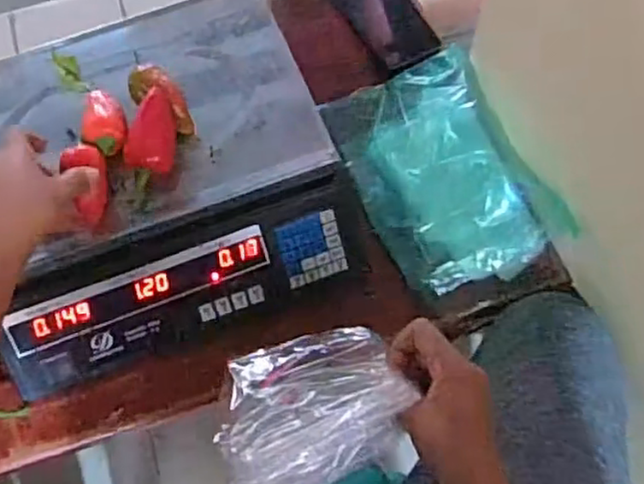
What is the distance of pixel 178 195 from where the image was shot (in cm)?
58.5

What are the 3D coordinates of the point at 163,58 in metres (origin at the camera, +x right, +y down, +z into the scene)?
(-0.153, -0.178, 0.624)

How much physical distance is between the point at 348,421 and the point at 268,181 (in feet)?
0.720

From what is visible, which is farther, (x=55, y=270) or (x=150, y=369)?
(x=150, y=369)

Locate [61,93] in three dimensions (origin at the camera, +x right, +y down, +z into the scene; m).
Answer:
(-0.248, -0.141, 0.606)

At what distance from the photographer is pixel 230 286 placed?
2.019 ft

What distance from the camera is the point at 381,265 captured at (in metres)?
0.651

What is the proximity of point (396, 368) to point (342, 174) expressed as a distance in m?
0.256

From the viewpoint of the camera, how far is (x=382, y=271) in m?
0.648

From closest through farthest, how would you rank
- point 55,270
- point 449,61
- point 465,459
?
point 465,459 < point 55,270 < point 449,61

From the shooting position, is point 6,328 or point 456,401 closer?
point 456,401

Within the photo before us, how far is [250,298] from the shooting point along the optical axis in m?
0.625

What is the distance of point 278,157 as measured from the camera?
59.5 cm

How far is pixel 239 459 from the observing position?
45.6 cm

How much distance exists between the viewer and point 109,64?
61.9 cm

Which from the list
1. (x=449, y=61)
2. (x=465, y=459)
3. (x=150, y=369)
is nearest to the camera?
(x=465, y=459)

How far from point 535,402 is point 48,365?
1.358 ft

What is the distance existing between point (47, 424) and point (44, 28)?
840 mm

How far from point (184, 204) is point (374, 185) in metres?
0.205

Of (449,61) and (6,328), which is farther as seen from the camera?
(449,61)

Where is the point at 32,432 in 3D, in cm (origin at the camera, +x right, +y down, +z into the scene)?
(-26.4, 17.2, 60.2)

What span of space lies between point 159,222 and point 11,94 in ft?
0.630

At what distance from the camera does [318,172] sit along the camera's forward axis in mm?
593
